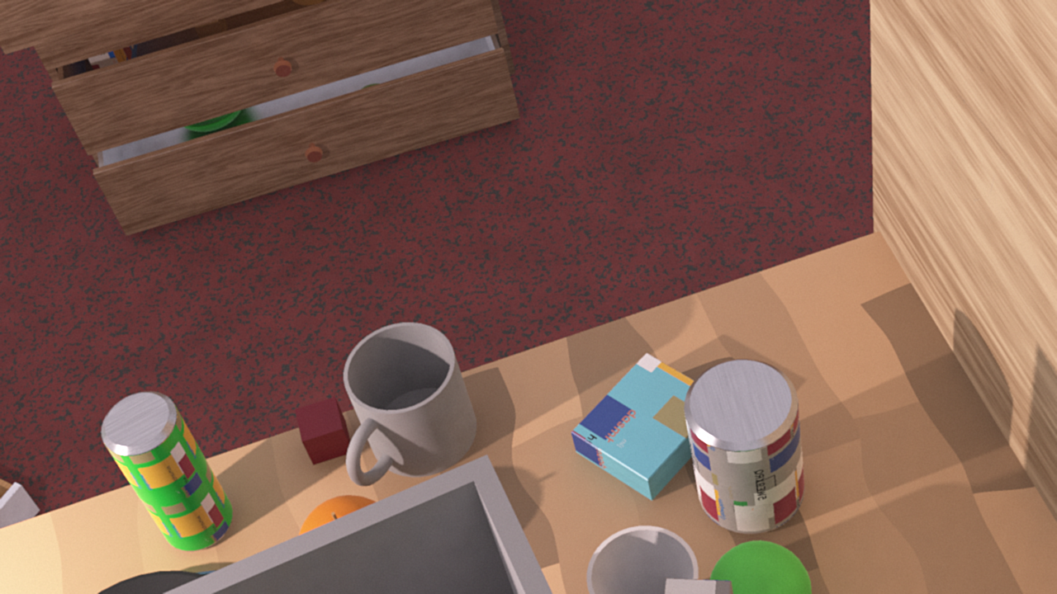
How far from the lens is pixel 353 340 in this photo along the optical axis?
247.2cm

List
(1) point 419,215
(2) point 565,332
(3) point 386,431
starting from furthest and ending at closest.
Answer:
(1) point 419,215 → (2) point 565,332 → (3) point 386,431

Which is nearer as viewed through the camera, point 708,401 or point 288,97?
point 708,401

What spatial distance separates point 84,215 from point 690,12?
1075 millimetres

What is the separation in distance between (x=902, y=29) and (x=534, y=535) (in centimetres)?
42.8

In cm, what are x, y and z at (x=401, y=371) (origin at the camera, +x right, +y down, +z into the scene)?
(-9.5, 5.6, 124.1)

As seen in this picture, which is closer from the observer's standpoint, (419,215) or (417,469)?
(417,469)

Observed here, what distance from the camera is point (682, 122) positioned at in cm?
264.5

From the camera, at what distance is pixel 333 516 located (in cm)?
111.3

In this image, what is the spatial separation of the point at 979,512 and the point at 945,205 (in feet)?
0.687

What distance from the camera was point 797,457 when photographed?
1095 millimetres

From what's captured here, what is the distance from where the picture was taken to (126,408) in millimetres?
1127

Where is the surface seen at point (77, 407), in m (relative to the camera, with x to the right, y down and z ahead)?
(-0.679, 0.166, 2.481)

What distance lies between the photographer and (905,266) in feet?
4.105

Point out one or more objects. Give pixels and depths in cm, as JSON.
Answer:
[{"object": "can", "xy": [168, 470], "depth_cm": 112.7}, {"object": "box", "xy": [639, 427], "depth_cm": 117.5}]

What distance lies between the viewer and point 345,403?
239.7 cm

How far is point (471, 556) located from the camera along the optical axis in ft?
3.236

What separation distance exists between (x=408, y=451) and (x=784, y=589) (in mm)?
299
